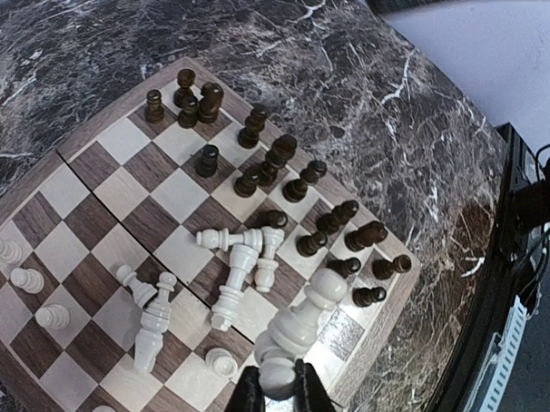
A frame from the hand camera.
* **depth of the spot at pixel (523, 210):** 347 mm
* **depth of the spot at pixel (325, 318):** 211 mm
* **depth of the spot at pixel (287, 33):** 344 mm
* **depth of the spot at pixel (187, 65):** 250 mm
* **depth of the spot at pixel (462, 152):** 375 mm
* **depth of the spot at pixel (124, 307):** 172 mm
